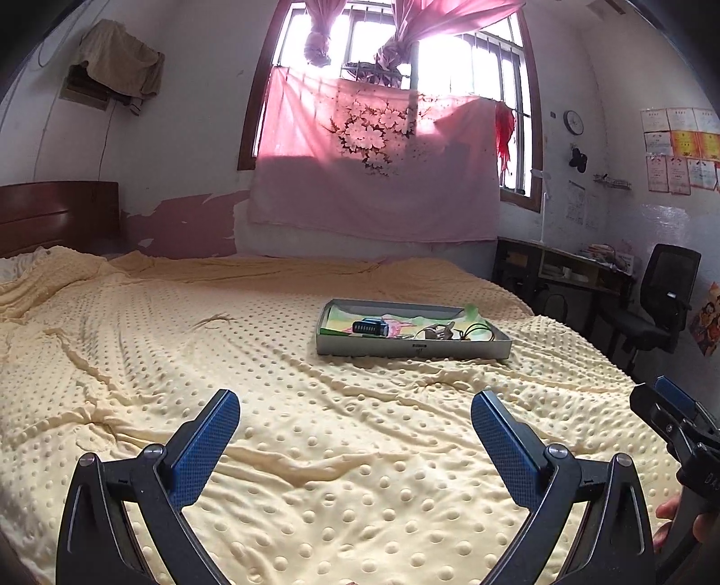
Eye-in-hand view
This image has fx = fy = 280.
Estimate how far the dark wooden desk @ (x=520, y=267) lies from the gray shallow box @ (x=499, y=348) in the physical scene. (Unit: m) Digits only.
0.999
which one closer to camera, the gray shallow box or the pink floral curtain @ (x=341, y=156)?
gray shallow box
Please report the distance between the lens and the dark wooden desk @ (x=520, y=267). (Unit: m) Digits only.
1.202
